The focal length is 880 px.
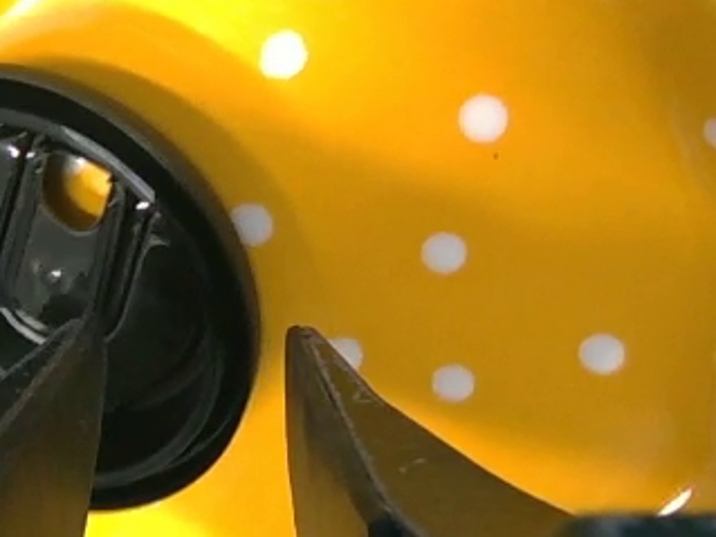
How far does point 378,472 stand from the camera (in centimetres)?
8.7

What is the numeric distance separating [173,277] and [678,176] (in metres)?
0.088

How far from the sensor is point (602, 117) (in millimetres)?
151

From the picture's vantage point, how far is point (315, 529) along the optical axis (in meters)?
0.101

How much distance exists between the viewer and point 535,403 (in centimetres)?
17.4

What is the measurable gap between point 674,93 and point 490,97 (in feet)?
0.092

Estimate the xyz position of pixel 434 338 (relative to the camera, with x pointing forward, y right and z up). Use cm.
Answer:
(17.1, 1.4, -1.3)

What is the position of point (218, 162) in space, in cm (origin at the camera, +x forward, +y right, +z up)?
(16.1, -2.6, 2.0)

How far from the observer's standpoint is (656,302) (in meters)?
0.163

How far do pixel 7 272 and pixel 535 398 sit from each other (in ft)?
0.343

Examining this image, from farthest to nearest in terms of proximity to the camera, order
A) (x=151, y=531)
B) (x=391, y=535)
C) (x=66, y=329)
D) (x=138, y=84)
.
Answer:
(x=151, y=531) > (x=138, y=84) > (x=66, y=329) > (x=391, y=535)

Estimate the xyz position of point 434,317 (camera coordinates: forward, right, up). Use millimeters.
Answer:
(169, 14, -9)

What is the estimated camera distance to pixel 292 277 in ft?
0.553

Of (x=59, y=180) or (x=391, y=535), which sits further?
(x=59, y=180)

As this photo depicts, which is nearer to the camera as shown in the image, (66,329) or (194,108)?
(66,329)

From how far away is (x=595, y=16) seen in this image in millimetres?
143

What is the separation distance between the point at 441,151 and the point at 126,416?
0.257 ft

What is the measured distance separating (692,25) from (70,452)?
0.353 feet

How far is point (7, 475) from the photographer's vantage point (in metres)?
0.083

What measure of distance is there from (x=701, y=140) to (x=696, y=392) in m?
0.048

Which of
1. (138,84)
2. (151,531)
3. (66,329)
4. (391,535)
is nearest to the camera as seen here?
(391,535)

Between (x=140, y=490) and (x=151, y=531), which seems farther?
(x=151, y=531)

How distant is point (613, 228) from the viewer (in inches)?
6.24
